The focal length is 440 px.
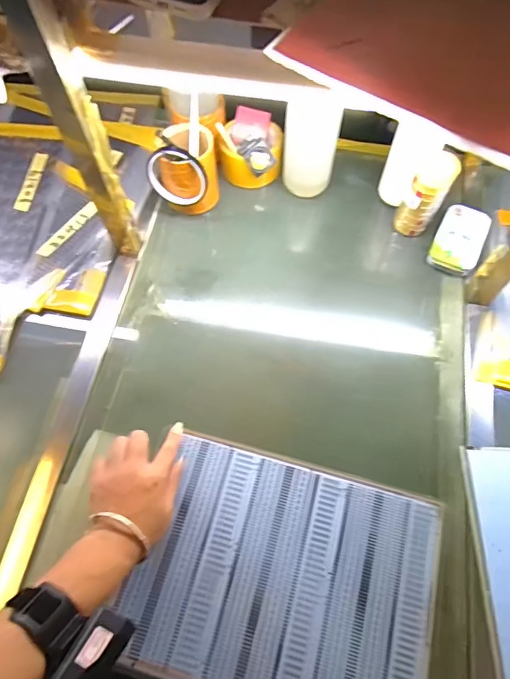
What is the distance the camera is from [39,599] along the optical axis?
352 mm

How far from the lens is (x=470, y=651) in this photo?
445mm

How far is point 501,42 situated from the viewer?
18.27 inches

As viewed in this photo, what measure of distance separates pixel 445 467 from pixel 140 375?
395mm

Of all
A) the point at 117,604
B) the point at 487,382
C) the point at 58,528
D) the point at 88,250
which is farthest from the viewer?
the point at 88,250

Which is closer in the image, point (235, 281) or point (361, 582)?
point (361, 582)

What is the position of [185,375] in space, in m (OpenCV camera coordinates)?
(-0.093, 0.048, 0.587)

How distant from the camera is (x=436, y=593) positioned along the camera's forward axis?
0.465 m

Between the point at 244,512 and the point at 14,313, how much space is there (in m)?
0.397

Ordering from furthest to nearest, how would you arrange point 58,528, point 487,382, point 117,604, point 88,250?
point 88,250
point 487,382
point 58,528
point 117,604

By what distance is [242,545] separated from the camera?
0.484 m

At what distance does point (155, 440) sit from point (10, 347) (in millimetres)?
229

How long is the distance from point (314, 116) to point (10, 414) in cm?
56.9

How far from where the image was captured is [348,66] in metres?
0.541

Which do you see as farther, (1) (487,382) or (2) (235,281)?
(2) (235,281)

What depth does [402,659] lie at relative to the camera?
440 millimetres

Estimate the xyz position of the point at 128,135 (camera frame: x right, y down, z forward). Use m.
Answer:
(-0.215, -0.347, 0.748)

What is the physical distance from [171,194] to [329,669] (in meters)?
0.603

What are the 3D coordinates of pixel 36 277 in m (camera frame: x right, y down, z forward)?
(-0.305, -0.087, 0.617)

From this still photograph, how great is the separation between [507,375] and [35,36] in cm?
62.1

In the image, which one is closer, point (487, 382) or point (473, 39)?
point (473, 39)

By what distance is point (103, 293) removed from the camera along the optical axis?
61.1cm

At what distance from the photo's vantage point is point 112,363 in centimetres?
57.6
